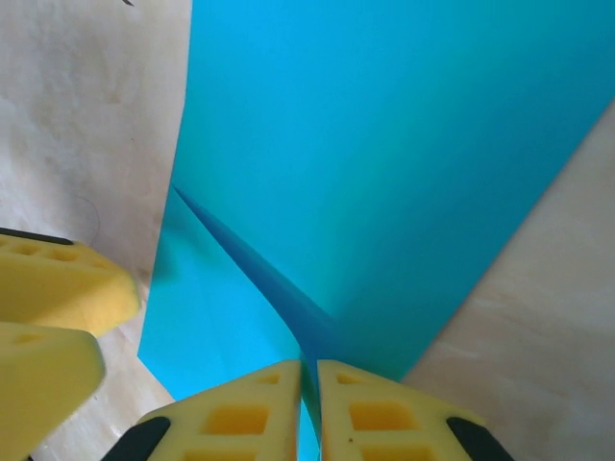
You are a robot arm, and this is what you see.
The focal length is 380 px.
In the comparison between pixel column 168, row 283 and pixel column 237, row 115, the closer to the camera is pixel column 237, row 115.
The segment joining pixel column 382, row 373 and pixel column 439, row 428 has a length of 3.5 cm.
The distance between the lens and pixel column 382, row 373 is 9.5 cm.
Of pixel column 77, row 350 and pixel column 187, row 212, the camera is closer to pixel column 77, row 350.
Seen from the camera, pixel column 439, row 428 lies at a depth of 6.0 cm.
